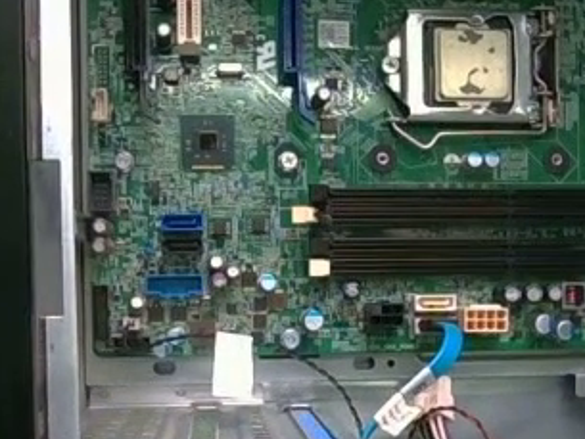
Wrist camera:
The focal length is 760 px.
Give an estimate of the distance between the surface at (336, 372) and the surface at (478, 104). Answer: Around 5.0 in.
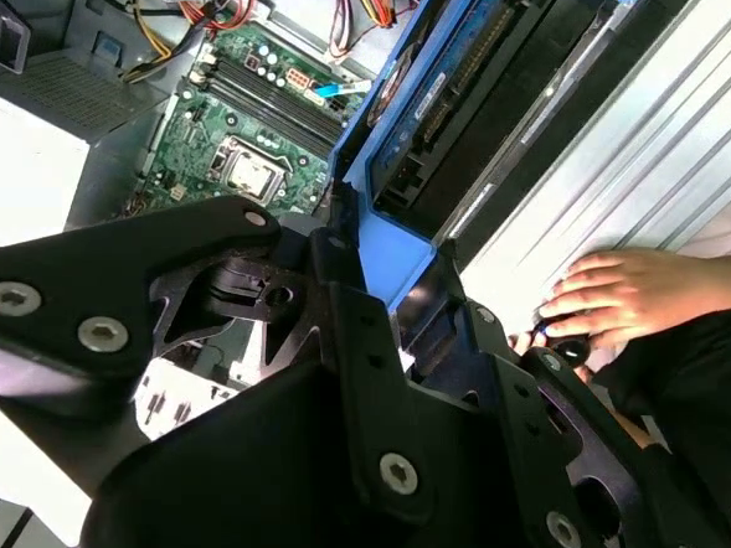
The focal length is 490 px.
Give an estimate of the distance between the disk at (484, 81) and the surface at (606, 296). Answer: Around 17.2 in.
